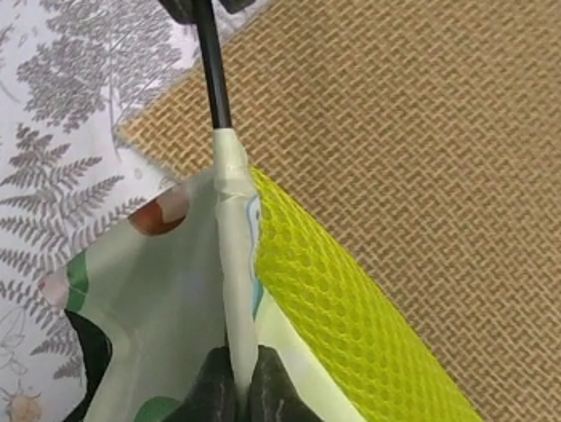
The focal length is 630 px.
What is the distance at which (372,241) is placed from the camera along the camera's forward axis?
0.396 metres

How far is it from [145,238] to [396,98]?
1.023 ft

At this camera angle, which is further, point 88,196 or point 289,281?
point 88,196

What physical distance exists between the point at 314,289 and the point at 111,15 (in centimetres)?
32.9

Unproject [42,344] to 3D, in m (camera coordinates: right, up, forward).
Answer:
(-0.139, -0.078, 0.356)

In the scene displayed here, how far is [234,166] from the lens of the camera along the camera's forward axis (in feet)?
0.406

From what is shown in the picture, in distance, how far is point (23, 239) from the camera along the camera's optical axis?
0.369 metres

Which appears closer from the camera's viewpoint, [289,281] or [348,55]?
[289,281]

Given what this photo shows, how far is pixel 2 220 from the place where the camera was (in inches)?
14.56

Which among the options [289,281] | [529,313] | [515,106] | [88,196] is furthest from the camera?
[515,106]

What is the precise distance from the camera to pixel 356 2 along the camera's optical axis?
17.44 inches

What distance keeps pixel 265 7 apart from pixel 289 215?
316 millimetres

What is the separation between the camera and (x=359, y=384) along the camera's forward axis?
0.476ft

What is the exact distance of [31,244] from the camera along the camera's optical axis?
1.212ft

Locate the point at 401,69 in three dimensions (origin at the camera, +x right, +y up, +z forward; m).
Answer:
(0.080, 0.092, 0.433)

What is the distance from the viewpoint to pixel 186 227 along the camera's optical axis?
14.3 cm

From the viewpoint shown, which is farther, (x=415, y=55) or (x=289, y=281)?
(x=415, y=55)

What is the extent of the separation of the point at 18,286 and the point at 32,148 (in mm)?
85

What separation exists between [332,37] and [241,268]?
0.335m

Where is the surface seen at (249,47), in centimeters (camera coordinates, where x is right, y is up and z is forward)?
(-2.1, 10.4, 41.8)

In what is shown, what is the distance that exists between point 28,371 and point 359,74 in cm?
27.8

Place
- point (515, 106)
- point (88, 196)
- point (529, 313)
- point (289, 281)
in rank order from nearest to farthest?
point (289, 281) < point (88, 196) < point (529, 313) < point (515, 106)

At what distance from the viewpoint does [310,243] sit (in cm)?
15.1
